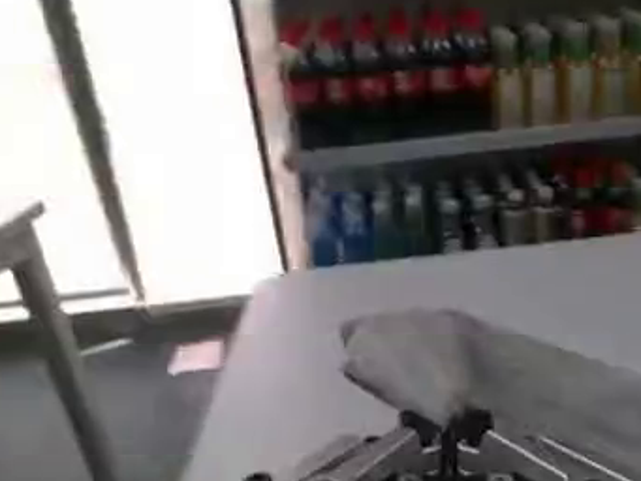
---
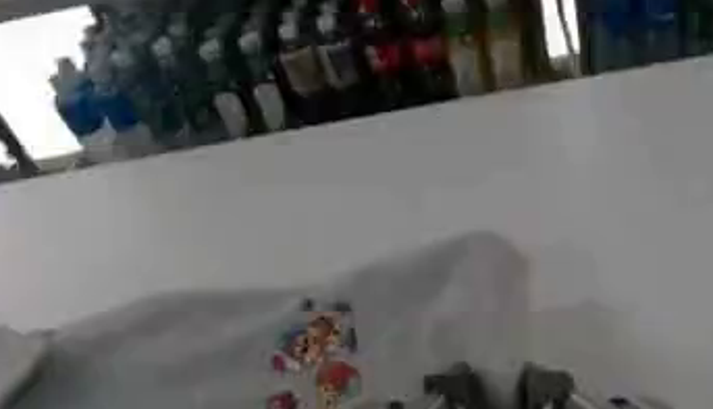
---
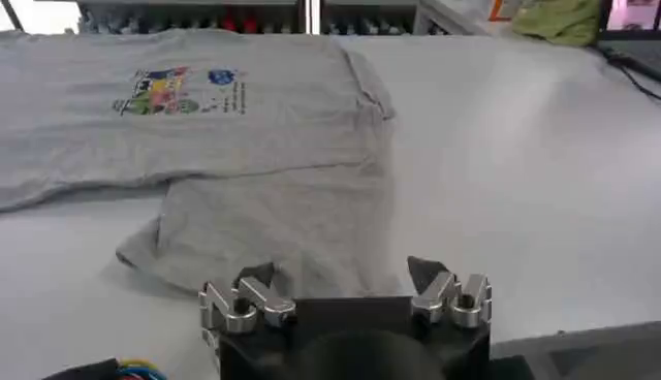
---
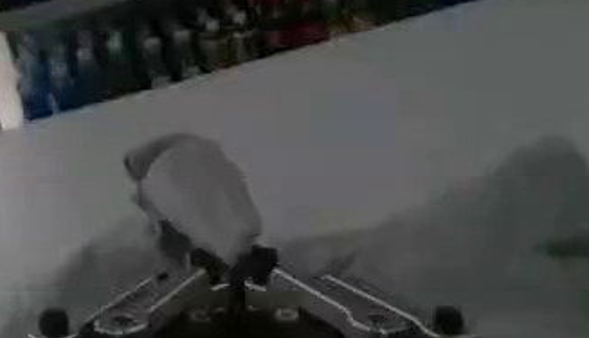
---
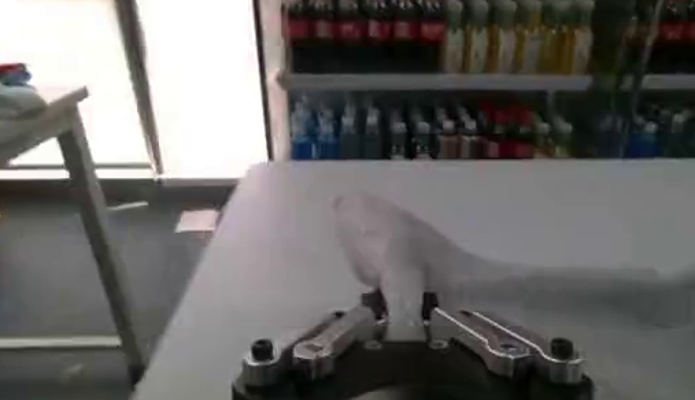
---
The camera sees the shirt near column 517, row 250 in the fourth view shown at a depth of 0.3 meters.
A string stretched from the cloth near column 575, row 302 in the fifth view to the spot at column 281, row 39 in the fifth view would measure 1.2 meters.
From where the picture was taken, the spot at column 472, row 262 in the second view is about 0.3 meters away.
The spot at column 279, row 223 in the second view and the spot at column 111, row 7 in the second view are 1.3 meters apart.
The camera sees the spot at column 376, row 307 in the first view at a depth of 0.5 meters.
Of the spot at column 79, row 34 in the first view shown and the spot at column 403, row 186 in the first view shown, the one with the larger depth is the spot at column 79, row 34 in the first view shown.
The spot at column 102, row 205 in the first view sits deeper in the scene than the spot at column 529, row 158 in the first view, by 0.6 meters.
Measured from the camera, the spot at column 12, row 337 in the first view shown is 2.4 meters away.
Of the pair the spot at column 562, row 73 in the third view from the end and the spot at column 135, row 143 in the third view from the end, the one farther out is the spot at column 562, row 73 in the third view from the end.
